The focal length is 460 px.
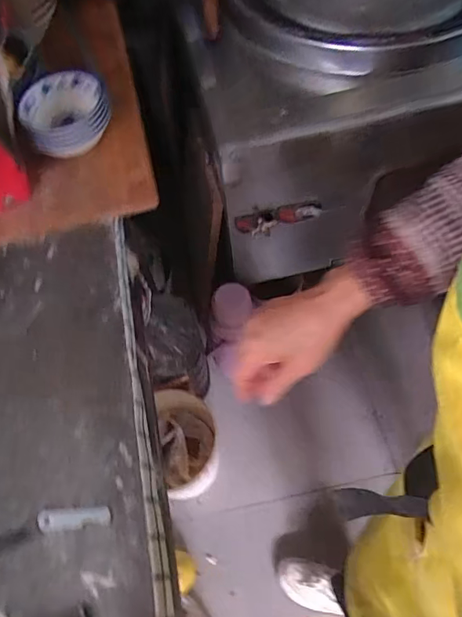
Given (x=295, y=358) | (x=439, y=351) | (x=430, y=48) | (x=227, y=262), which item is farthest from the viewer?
(x=227, y=262)

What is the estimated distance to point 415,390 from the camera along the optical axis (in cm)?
142.9

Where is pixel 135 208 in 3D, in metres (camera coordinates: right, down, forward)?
(-0.159, -0.167, 0.759)

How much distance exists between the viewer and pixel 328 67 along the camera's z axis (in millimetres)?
969

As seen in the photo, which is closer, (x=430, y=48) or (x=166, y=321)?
(x=430, y=48)

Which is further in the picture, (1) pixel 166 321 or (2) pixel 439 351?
(1) pixel 166 321

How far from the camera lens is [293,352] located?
1.418ft

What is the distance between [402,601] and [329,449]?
78.9 centimetres

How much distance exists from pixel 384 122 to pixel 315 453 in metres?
0.883

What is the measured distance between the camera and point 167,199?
135.9 centimetres

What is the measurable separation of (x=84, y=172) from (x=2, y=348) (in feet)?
1.047

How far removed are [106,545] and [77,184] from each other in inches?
21.81

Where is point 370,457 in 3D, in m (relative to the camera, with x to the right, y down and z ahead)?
(0.394, 0.423, 1.301)

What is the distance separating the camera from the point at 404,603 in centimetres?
53.3

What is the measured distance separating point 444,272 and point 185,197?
3.456ft

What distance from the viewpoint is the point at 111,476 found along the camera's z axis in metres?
0.541

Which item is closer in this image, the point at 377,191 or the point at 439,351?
the point at 439,351

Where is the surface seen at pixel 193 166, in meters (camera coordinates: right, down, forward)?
(-0.108, -0.399, 1.294)

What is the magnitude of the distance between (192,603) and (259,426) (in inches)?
19.03

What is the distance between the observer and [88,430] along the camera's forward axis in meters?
0.571

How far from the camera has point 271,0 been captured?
1.085 m

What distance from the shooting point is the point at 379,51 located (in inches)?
37.46

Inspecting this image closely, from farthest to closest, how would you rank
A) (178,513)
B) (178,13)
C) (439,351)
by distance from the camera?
(178,513), (178,13), (439,351)
